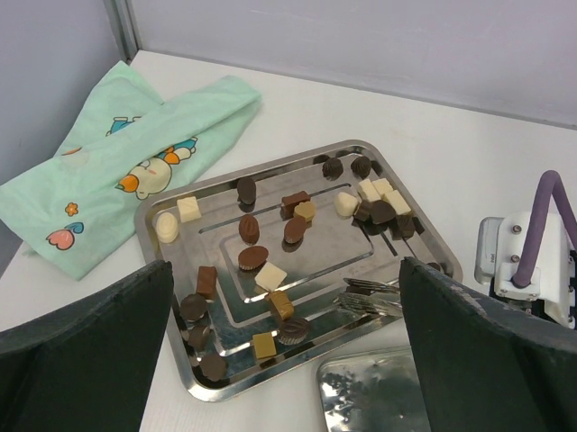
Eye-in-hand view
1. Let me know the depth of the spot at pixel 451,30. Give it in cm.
58.0 centimetres.
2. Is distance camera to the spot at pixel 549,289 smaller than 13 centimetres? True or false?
False.
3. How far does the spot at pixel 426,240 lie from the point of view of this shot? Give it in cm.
50.0 centimetres.
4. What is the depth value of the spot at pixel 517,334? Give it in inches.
3.0 inches.
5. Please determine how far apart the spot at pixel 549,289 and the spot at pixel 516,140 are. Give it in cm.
48.9 centimetres.
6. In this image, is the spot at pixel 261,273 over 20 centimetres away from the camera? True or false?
True.
